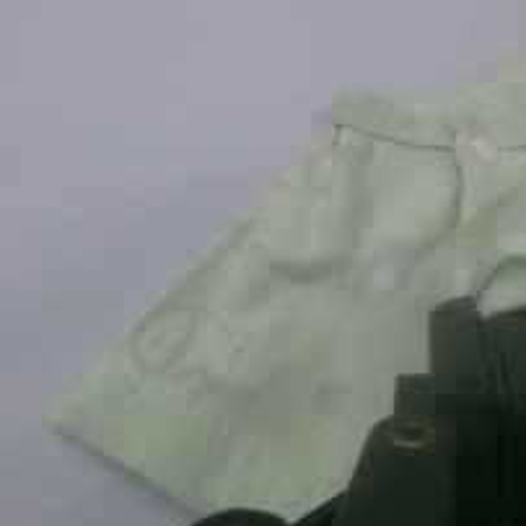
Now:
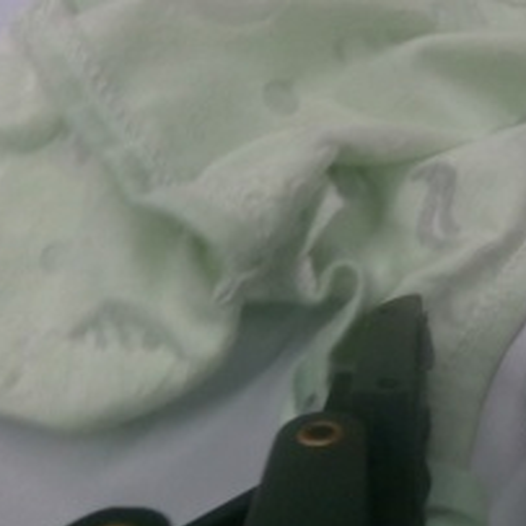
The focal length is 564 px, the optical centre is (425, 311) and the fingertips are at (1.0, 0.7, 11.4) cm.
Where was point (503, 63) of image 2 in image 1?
out of view
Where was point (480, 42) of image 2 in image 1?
out of view
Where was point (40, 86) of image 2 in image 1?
[324, 223]
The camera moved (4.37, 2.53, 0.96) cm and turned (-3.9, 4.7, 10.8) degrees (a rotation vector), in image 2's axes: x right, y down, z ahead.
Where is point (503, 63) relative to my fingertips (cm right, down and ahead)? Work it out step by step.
In image 1: out of view, so can't triangulate
Depth ≈ 13.6 cm
Right of the camera = (x - centre x) · depth / focal length = (503 - 425) · 13.6 / 564 = 1.9 cm
Down from the camera = (y - centre y) · depth / focal length = (63 - 311) · 13.6 / 564 = -6.0 cm
From the fingertips = (right, down, depth) - fingertips = (1.9, -6.0, 13.6) - (1.0, 0.7, 11.4) = (0.9, -6.7, 2.2) cm
Between the fingers? no
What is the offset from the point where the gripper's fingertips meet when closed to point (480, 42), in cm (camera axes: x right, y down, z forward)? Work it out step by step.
In image 1: out of view, so can't triangulate
Depth ≈ 13.3 cm
Right of the camera = (x - centre x) · depth / focal length = (480 - 425) · 13.3 / 564 = 1.3 cm
Down from the camera = (y - centre y) · depth / focal length = (42 - 311) · 13.3 / 564 = -6.3 cm
From the fingertips = (right, down, depth) - fingertips = (1.3, -6.3, 13.3) - (1.0, 0.7, 11.4) = (0.3, -7.0, 1.9) cm
Between the fingers? no
